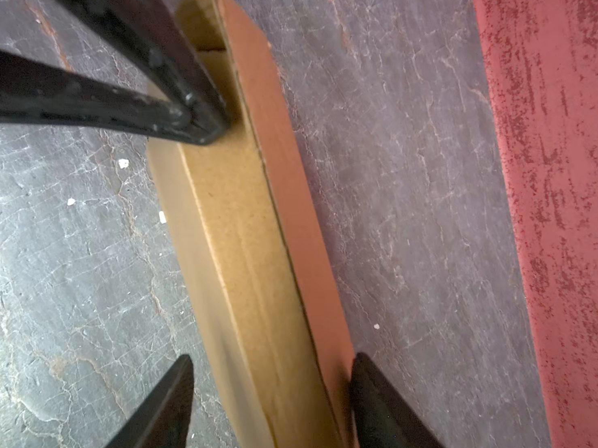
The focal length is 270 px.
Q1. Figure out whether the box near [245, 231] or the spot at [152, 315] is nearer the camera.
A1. The box near [245, 231].

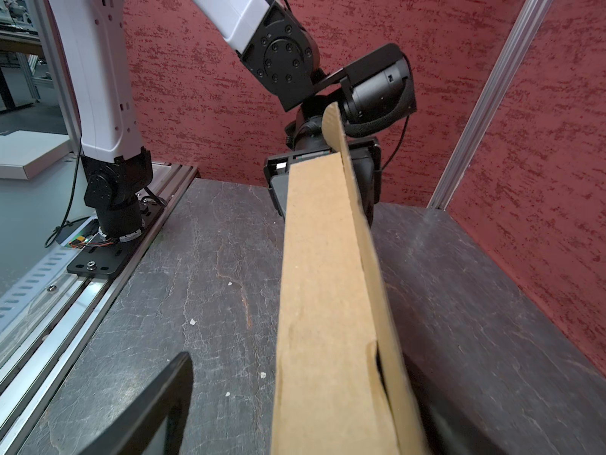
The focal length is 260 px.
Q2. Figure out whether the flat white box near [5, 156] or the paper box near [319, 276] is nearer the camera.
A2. The paper box.

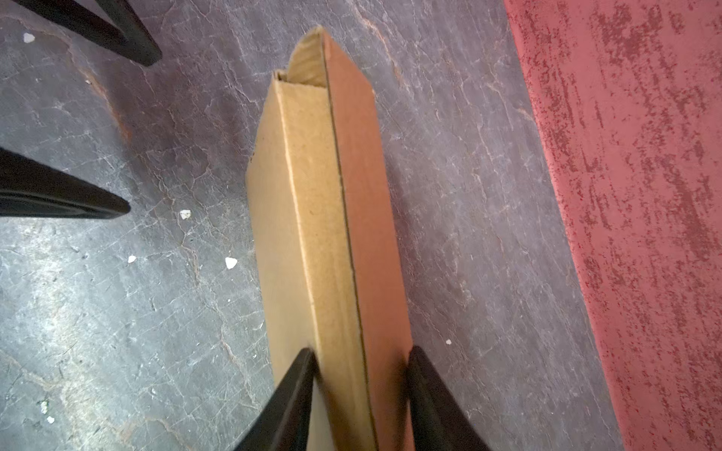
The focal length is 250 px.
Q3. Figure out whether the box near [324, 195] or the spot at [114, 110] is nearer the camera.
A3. The box near [324, 195].

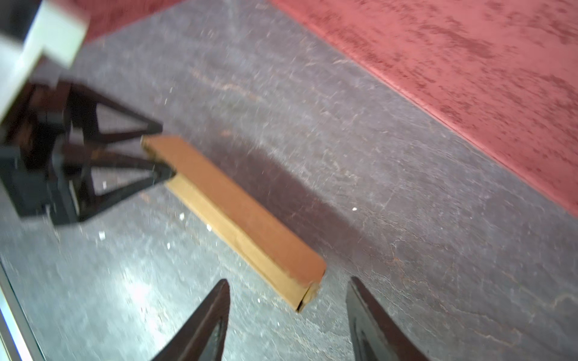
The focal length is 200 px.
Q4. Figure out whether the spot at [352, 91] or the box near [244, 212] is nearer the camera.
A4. The box near [244, 212].

